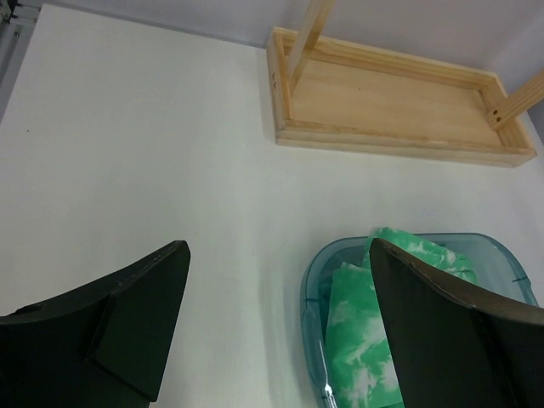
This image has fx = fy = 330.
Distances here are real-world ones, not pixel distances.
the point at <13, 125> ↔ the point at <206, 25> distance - 37.7 cm
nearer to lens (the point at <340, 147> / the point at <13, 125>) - the point at <13, 125>
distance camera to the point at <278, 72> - 58.3 cm
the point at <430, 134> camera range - 69.8 cm
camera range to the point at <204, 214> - 48.4 cm
